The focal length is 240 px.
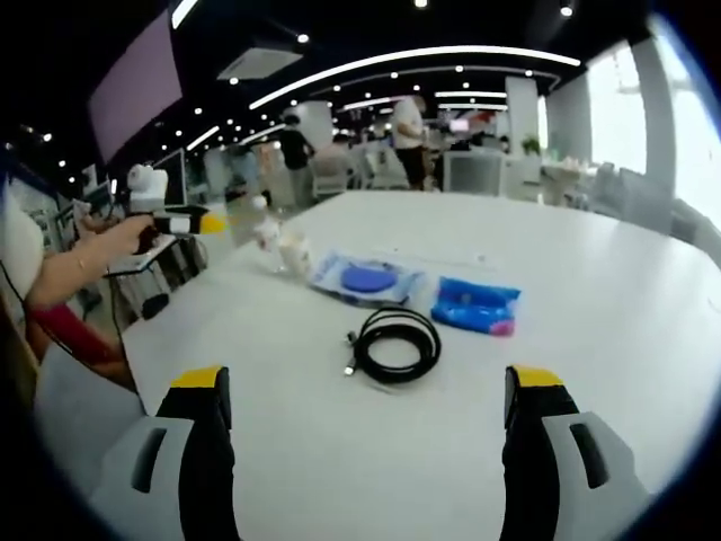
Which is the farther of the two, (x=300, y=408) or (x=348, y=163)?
(x=348, y=163)

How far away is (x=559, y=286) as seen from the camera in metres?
0.34

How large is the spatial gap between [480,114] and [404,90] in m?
1.84

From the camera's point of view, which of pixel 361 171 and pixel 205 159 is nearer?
pixel 361 171

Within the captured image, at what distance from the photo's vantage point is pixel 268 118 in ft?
15.48

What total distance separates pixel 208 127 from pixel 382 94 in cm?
424.0

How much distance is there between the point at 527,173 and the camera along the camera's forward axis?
8.928 ft

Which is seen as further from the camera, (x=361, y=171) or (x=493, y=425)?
(x=361, y=171)

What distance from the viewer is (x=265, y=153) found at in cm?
478.6

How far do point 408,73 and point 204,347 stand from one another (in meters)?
5.76

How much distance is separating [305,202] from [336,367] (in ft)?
11.96

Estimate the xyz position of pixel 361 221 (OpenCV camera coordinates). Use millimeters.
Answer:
(-12, -141, 755)

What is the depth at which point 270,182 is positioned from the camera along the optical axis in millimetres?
4698

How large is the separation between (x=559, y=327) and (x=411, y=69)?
5509 mm

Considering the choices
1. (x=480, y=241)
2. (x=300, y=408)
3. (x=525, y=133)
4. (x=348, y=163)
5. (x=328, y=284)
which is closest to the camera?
(x=300, y=408)

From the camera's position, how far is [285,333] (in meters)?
0.35

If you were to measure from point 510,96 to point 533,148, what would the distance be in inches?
96.63

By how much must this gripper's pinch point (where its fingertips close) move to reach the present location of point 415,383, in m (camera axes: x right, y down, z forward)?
(0.047, 0.082, 0.122)

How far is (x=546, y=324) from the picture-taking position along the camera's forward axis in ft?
0.91

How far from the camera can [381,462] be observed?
0.17m

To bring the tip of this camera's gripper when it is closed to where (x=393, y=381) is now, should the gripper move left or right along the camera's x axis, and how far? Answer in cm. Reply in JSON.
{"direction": "right", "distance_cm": 2.1}

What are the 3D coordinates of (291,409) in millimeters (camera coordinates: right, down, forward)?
(-86, 168, 233)

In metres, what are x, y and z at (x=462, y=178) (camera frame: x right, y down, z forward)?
(0.819, -0.731, 1.797)

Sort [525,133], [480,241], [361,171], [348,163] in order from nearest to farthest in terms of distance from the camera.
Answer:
[480,241]
[348,163]
[361,171]
[525,133]

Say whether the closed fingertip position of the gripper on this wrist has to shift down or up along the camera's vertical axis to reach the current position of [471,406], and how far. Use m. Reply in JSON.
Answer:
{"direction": "down", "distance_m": 0.097}

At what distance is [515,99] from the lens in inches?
134.15

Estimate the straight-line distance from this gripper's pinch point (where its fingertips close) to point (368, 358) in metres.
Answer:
0.16
